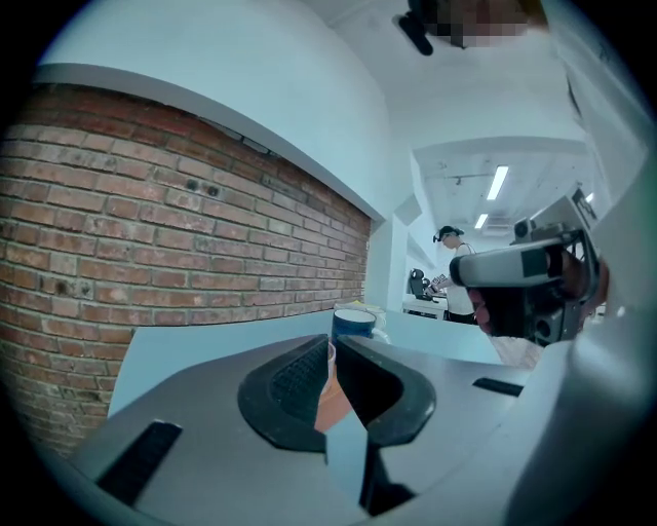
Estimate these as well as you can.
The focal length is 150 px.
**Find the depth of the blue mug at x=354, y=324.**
Roughly 224 mm.

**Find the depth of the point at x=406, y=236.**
Around 1350 mm.

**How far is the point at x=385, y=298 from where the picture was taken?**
1078 mm, roughly.

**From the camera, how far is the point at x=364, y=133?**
854 mm from the camera.

